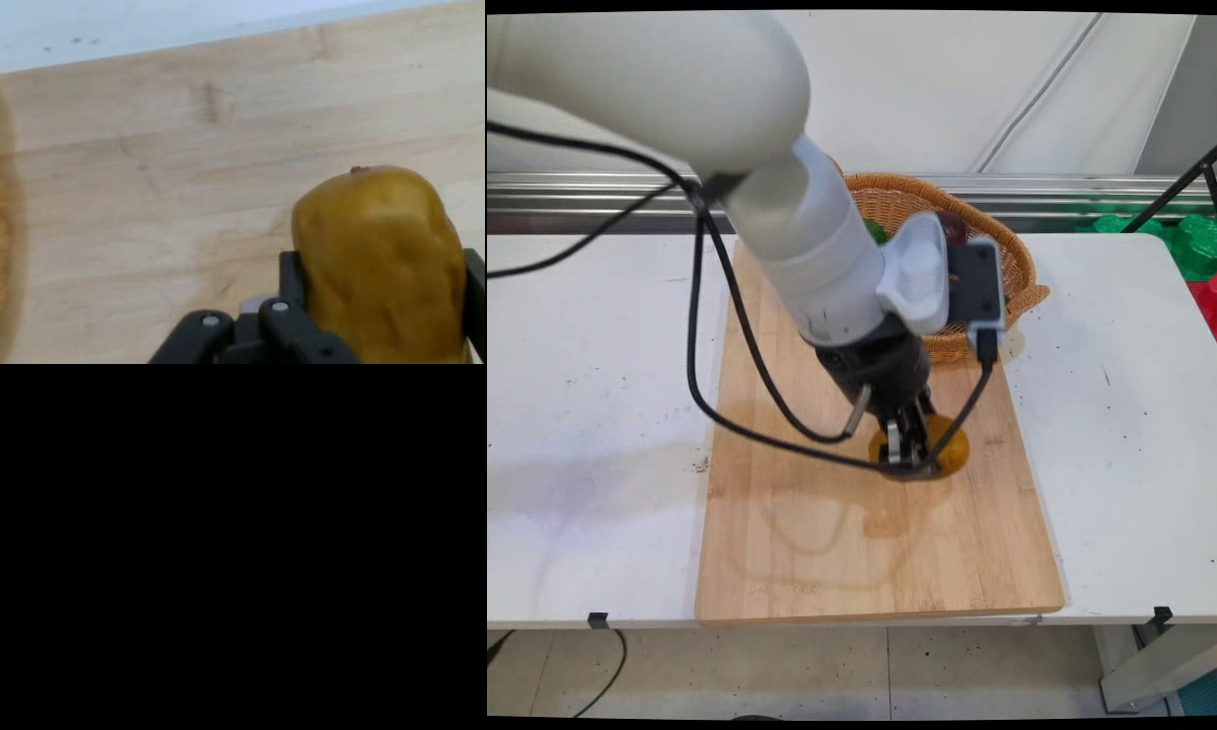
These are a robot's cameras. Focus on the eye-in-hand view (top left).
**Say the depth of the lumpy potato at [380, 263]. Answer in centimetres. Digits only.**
15.9

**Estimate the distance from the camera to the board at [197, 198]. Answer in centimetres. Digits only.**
31.7

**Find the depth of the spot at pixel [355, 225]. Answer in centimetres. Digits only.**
16.1

